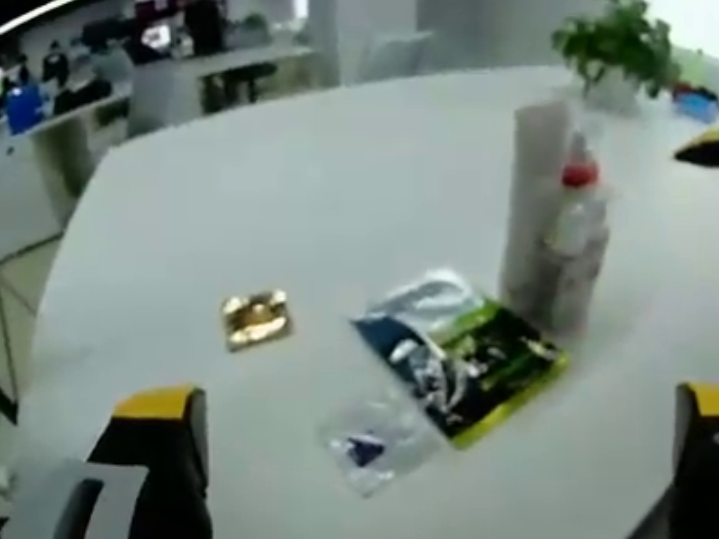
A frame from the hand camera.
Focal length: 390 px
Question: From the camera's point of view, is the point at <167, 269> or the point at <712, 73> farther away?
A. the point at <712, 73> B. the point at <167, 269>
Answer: A

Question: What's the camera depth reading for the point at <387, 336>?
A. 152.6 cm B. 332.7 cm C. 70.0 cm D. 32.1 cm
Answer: D

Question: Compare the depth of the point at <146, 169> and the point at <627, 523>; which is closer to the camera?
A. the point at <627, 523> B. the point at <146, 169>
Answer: A

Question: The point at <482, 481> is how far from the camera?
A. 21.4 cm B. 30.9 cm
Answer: A

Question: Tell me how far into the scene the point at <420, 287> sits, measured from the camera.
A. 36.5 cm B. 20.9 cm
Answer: A

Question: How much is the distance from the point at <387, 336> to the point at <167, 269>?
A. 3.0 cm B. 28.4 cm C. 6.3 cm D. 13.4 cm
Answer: B

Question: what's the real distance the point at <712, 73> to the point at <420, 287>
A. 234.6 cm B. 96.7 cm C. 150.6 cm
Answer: A

